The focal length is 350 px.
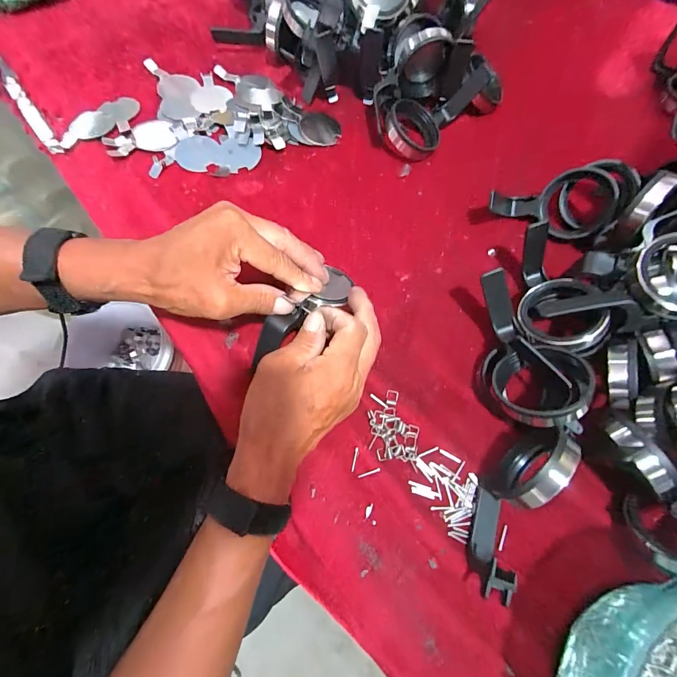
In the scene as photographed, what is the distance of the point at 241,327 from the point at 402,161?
300mm

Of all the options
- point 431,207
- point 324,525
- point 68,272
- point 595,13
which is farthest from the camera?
point 595,13

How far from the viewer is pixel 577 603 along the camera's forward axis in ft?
0.87

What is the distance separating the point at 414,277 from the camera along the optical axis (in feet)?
1.27

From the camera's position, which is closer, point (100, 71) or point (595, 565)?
point (595, 565)

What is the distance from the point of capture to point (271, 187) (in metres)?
0.43

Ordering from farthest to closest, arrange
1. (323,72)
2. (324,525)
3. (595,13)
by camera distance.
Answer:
(595,13)
(323,72)
(324,525)

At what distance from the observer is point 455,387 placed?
33.4 cm

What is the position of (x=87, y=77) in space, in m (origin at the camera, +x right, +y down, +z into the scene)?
(-0.365, -0.381, 0.504)

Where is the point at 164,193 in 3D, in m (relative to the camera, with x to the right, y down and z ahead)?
(-0.214, -0.178, 0.423)

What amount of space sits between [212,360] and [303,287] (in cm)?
11.9

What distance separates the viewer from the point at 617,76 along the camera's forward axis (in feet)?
1.78

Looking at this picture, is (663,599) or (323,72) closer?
(663,599)

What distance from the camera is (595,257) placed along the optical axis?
1.028 ft

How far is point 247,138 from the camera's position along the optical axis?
44.3cm

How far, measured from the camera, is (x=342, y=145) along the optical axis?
45.9 centimetres

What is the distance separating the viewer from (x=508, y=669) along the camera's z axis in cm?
26.1

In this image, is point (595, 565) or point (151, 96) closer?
point (595, 565)

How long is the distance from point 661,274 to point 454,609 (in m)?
0.35

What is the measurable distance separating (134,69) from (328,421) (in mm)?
593

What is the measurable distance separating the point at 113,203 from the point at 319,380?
0.37 meters

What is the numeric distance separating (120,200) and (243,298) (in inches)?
11.05

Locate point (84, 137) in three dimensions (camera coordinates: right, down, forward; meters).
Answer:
(-0.328, -0.260, 0.446)
